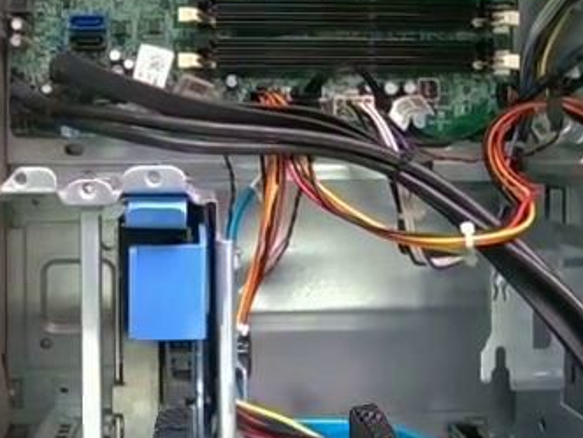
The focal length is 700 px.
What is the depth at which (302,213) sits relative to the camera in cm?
35.5

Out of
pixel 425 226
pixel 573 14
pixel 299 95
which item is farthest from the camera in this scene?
pixel 573 14

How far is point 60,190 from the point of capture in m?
0.19

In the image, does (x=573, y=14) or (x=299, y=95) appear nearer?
(x=299, y=95)

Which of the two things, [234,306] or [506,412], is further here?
[506,412]

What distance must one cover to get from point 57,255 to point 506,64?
23.4cm

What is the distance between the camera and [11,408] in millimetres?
326

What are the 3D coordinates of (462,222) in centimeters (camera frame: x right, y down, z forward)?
(6.4, 0.1, 27.0)

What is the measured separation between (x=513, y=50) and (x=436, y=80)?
1.60 inches

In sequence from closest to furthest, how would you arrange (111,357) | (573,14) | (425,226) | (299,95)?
1. (111,357)
2. (425,226)
3. (299,95)
4. (573,14)

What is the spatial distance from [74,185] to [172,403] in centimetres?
6.8

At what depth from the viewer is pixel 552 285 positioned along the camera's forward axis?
25.7 cm

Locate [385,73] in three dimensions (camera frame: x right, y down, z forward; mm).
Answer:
(45, -70, 333)

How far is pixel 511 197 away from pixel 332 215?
9.3 cm

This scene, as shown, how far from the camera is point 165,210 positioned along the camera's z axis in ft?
0.61

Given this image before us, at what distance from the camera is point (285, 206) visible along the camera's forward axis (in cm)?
35.4

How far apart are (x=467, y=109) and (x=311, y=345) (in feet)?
0.46

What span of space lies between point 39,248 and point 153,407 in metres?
0.16

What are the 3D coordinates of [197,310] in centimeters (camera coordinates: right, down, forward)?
(-2.6, 2.5, 19.4)

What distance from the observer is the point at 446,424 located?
14.71 inches

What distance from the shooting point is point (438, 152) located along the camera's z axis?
34.2 centimetres

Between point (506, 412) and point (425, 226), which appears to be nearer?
point (425, 226)

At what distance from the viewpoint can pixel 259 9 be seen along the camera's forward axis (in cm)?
32.0
